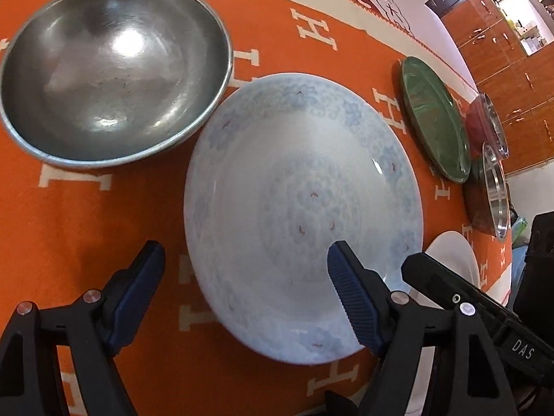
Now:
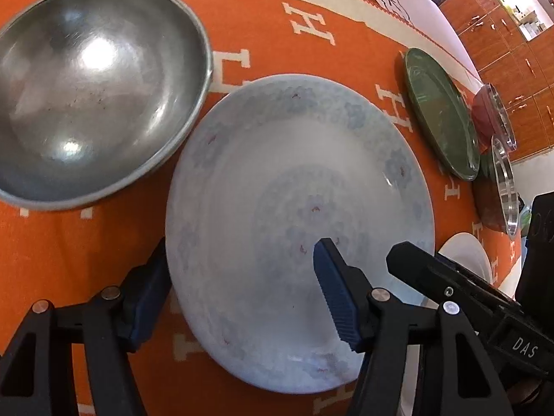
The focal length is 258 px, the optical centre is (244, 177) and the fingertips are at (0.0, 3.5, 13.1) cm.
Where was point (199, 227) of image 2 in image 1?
[211, 201]
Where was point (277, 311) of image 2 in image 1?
[278, 285]
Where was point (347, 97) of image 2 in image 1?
[346, 96]
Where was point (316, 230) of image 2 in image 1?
[314, 213]
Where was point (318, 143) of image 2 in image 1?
[318, 136]
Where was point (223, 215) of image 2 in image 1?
[233, 191]
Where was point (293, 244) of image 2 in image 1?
[293, 224]
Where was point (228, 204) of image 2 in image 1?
[238, 182]
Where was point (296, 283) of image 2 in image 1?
[295, 260]
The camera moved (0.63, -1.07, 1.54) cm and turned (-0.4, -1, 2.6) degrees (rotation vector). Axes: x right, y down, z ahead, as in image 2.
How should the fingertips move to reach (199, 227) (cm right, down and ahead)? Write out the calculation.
Match in image 1: (211, 201)
Lens distortion: too large to triangulate
Depth by eye ≈ 11.4 cm
Right of the camera = (x - centre x) * depth / focal length = (199 - 244) * 11.4 / 258 = -2.0 cm
Down from the camera = (y - centre y) * depth / focal length = (227 - 177) * 11.4 / 258 = 2.2 cm
From the fingertips = (right, down, depth) - fingertips = (-2.0, 2.2, 11.4) - (0.0, 3.5, 13.1) = (-2.0, -1.3, -1.7) cm
Between the fingers? maybe
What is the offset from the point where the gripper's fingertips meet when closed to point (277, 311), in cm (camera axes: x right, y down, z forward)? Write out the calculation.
Match in image 1: (278, 285)
Lens distortion: too large to triangulate
Depth by eye ≈ 12.3 cm
Right of the camera ≈ 1.8 cm
Down from the camera ≈ 7.1 cm
From the fingertips = (right, down, depth) - fingertips = (1.8, 7.1, 12.3) - (0.0, 3.5, 13.1) = (1.8, 3.6, -0.8) cm
Between the fingers? no
